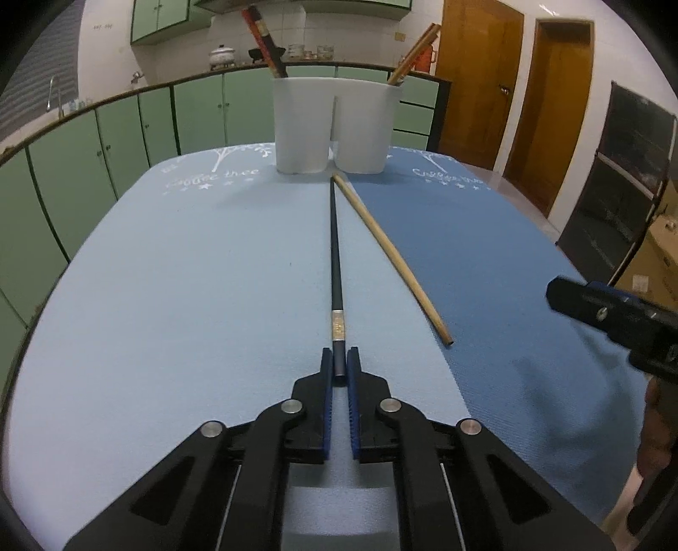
[request] Does point <325, 102> fall at a range of less than 44 cm from the camera?
[reply] yes
[request] Does point <333, 143> fall at a range of less than 20 cm from the camera?
[reply] no
[request] Does point <146, 133> fall at a range of less than 92 cm from the camera?
[reply] no
[request] Does point <384, 442> fall at a range of less than 3 cm from the camera?
[reply] no
[request] Does point <520, 222> fall at a range of less than 48 cm from the camera?
[reply] yes
[request] Does point <224, 223> fall at a range of less than 50 cm from the camera?
[reply] yes
[request] Camera-to-point <124, 324> range? I need it in centimeters. Use a full sentence.
[reply] Looking through the camera, point <124, 324> is about 12.7 cm away.
